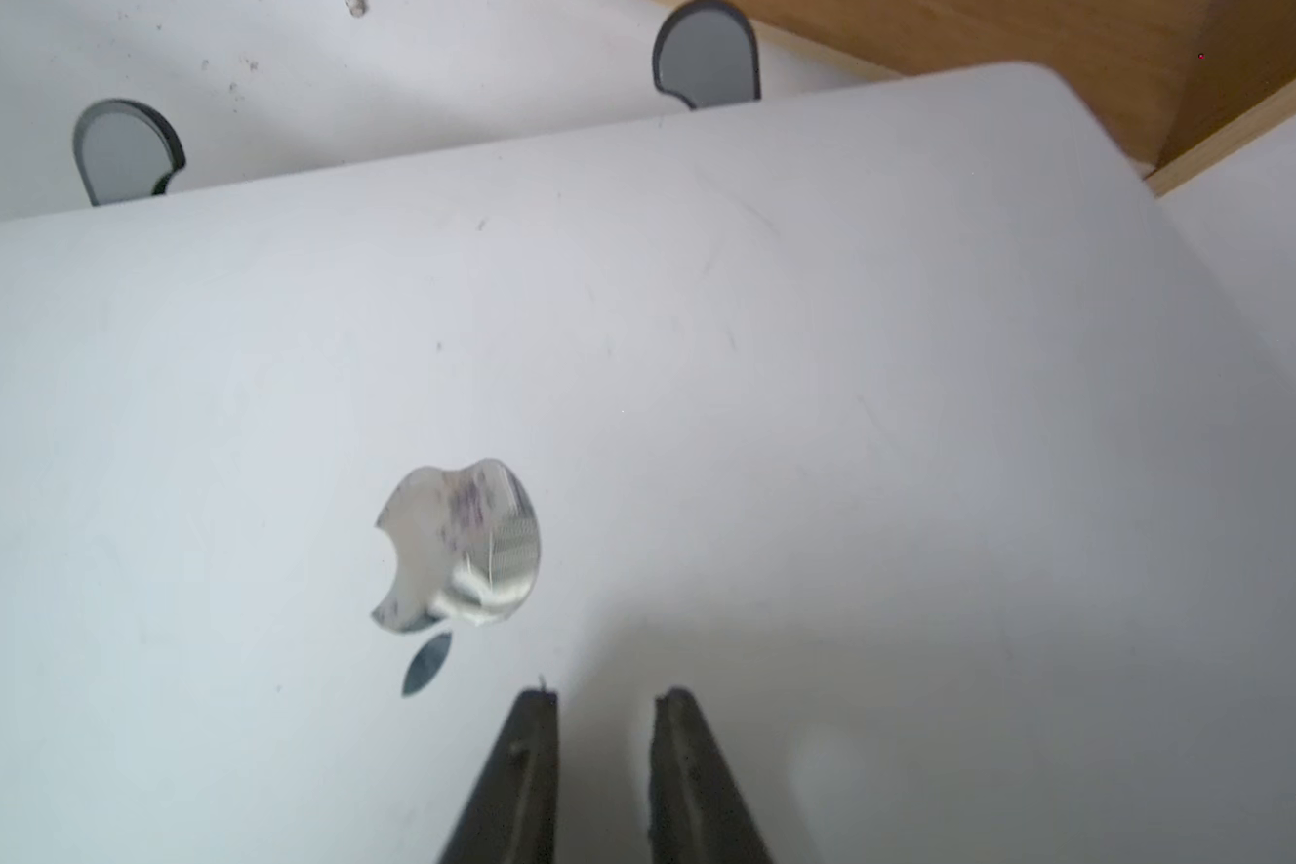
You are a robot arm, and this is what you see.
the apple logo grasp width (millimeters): 28
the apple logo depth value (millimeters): 123
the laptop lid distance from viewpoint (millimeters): 137
